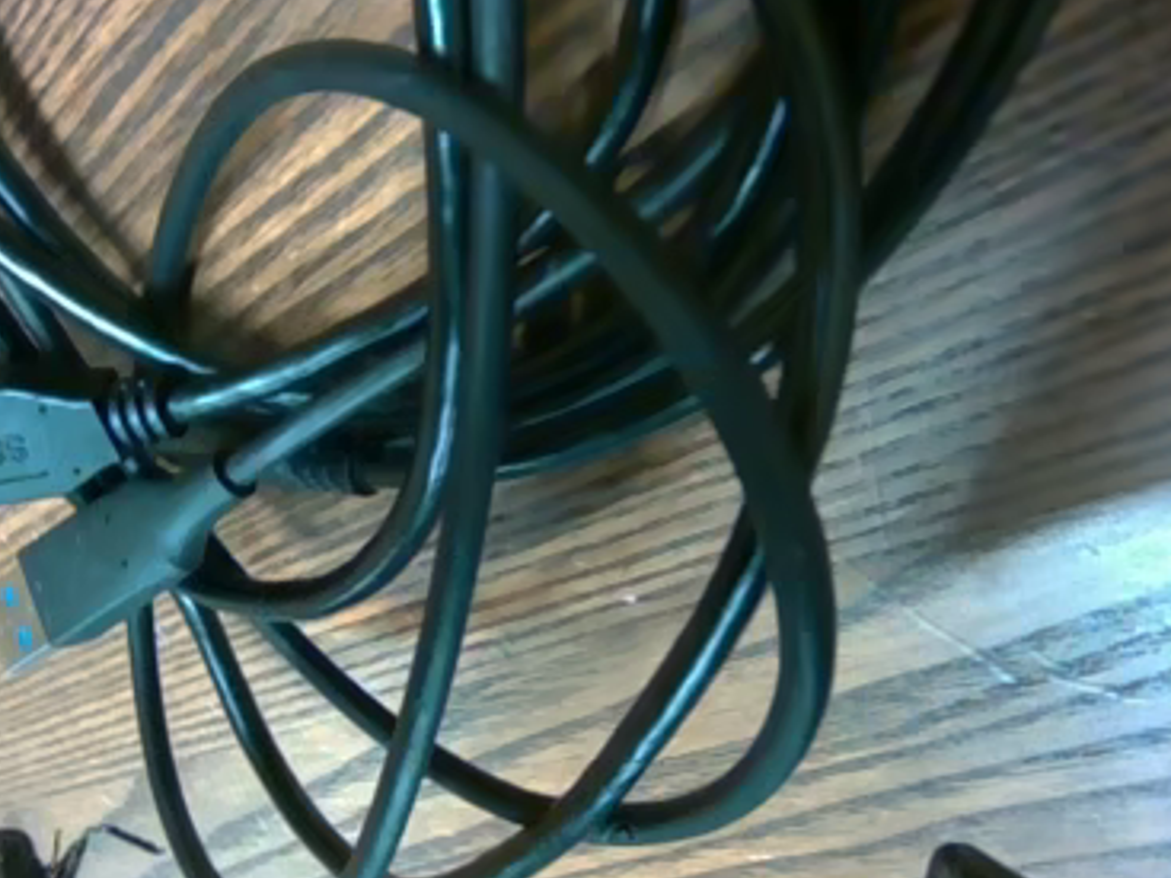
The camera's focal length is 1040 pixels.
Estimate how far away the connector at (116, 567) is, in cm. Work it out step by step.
Real span ≈ 1.3 cm
Opposite edges: (78, 512), (142, 604)
Apparent span = √((142 - 78)² + (604 - 512)²) = 112 px
Distance = focal length × real span / apparent span = 1040 × 1.3 / 112 = 12.1 cm
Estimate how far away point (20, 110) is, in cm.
12.5
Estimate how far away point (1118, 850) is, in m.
0.12
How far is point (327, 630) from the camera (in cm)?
16.2
